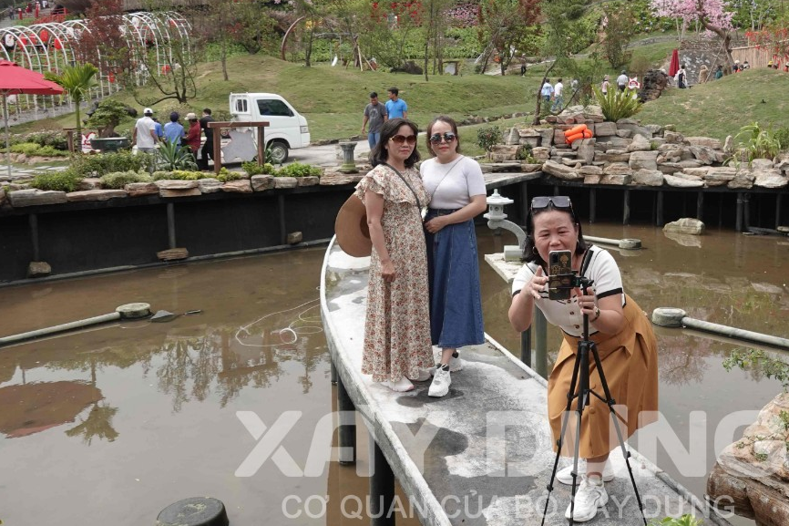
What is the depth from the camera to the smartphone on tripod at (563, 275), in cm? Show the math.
Edges: (561, 250), (561, 300)
Real size across the view ≈ 18.3 cm
Size in the image = 300 − 250 = 50 px
Focal length ≈ 740 px
Depth = focal length × real size / size in the image = 740 × 18.3 / 50 = 270.8 cm
